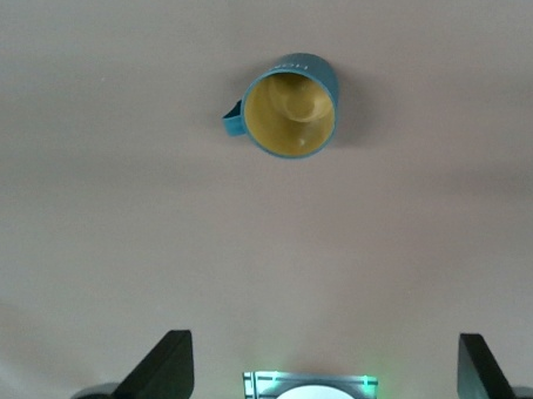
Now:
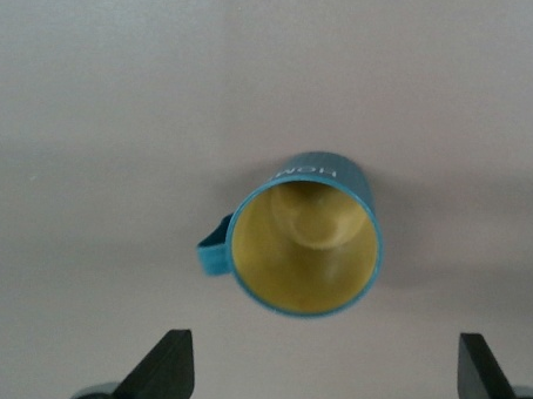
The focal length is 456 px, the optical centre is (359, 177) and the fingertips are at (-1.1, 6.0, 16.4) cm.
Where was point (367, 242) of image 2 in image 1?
[330, 115]
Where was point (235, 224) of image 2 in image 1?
[245, 102]
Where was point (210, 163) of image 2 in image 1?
[224, 64]
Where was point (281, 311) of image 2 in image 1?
[278, 156]
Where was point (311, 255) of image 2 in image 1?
[297, 125]
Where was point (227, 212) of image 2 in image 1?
[239, 98]
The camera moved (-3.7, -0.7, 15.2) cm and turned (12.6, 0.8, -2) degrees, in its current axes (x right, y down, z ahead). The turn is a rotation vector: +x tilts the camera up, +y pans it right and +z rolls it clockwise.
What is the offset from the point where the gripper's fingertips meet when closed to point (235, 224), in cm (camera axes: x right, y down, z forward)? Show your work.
Match in image 1: (245, 102)
Lens distortion: small, but there's too little parallax to triangulate reliably
Estimated depth ≈ 23.9 cm
Right of the camera = (x − centre x) × depth ÷ focal length = (235 − 359) × 23.9 ÷ 456 = -6.5 cm
Down from the camera = (y − centre y) × depth ÷ focal length = (224 − 177) × 23.9 ÷ 456 = 2.5 cm
Offset = (right, down, depth) − fingertips = (-6.5, 2.5, 23.9) − (-1.1, 6.0, 16.4) = (-5.4, -3.5, 7.5) cm
Between the fingers? no
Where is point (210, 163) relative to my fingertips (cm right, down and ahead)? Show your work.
Match in image 1: (224, 64)
Lens distortion: small, but there's too little parallax to triangulate reliably
Estimated depth ≈ 32.6 cm
Right of the camera = (x − centre x) × depth ÷ focal length = (210 − 359) × 32.6 ÷ 456 = -10.7 cm
Down from the camera = (y − centre y) × depth ÷ focal length = (163 − 177) × 32.6 ÷ 456 = -1.0 cm
Offset = (right, down, depth) − fingertips = (-10.7, -1.0, 32.6) − (-1.1, 6.0, 16.4) = (-9.6, -7.0, 16.2) cm
Between the fingers? no
